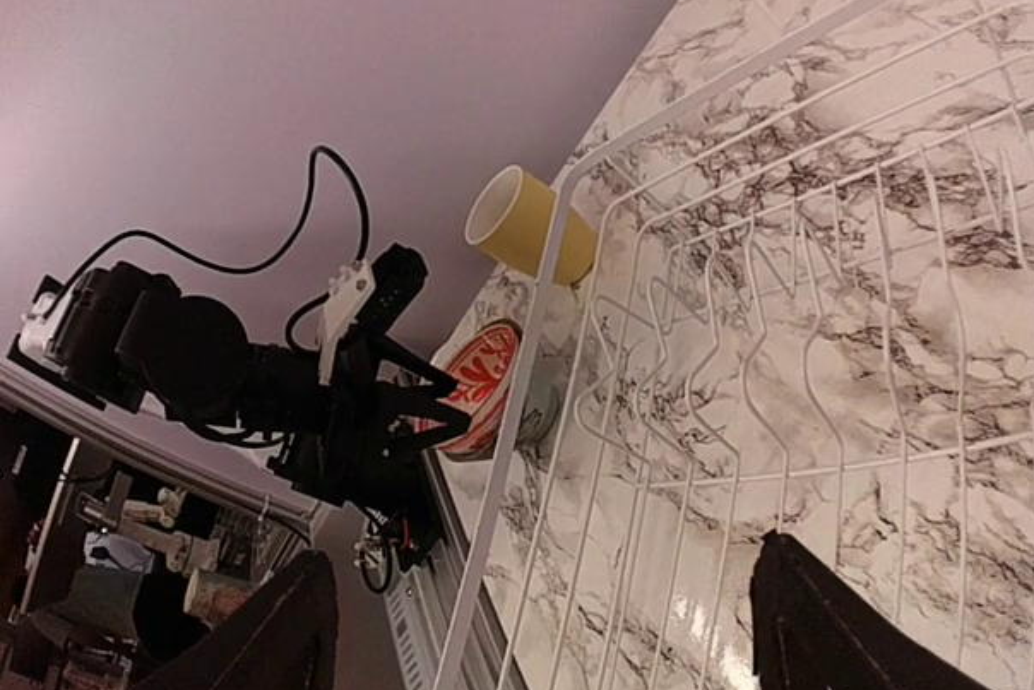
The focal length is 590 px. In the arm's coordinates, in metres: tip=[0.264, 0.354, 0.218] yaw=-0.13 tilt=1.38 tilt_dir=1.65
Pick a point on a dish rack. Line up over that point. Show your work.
Dish rack: pixel (834, 309)
Where the gripper would land: (899, 640)
Error right in the image ≈ 0.028 m (measured in the arm's xy plane; from this camera angle, the point appears left of the landing spot)
Error up in the image ≈ 0.180 m
Image right, in the arm's axes = (cos(yaw), sin(yaw)) = (cos(-0.13), sin(-0.13)) = (0.992, -0.130)
Image up, in the arm's axes = (-sin(yaw), cos(yaw)) = (0.130, 0.992)
Move = error right · image right + error up · image up = 0.028 · (0.992, -0.130) + 0.180 · (0.130, 0.992) = (0.051, 0.175) m
New position = tip + move = (0.264, 0.354) + (0.051, 0.175) = (0.315, 0.529) m
Length of the move = √(0.051² + 0.175²) = 0.182 m
Lined up before the move (within 0.02 m)? 0.182 ≥ 0.02, so no
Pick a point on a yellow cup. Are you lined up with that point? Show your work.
Yellow cup: pixel (507, 223)
Where the gripper would land: (899, 640)
Error right in the image ≈ -0.151 m
Error up in the image ≈ 0.356 m
Image right, in the arm's axes = (cos(yaw), sin(yaw)) = (cos(-0.13), sin(-0.13)) = (0.992, -0.130)
Image up, in the arm's axes = (-sin(yaw), cos(yaw)) = (0.130, 0.992)
Move = error right · image right + error up · image up = -0.151 · (0.992, -0.130) + 0.356 · (0.130, 0.992) = (-0.104, 0.373) m
New position = tip + move = (0.264, 0.354) + (-0.104, 0.373) = (0.160, 0.727) m
Length of the move = √((-0.104)² + 0.373²) = 0.387 m
Lined up (within 0.02 m)? 0.387 ≥ 0.02, so no
